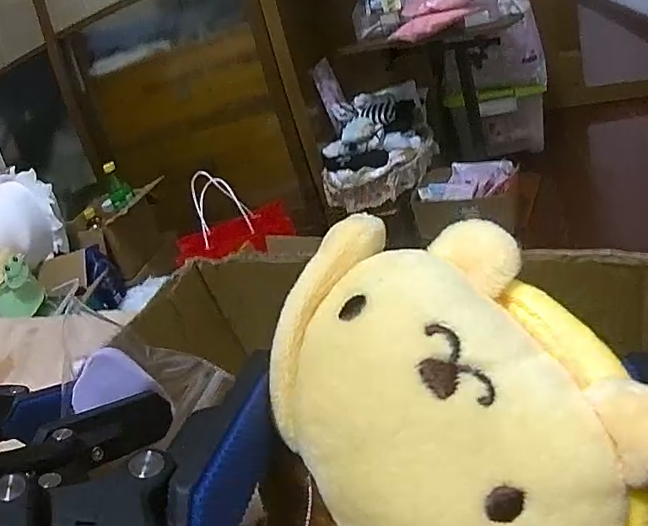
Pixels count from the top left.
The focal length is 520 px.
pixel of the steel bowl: Not in view
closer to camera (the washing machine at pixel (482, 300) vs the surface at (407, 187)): Not found
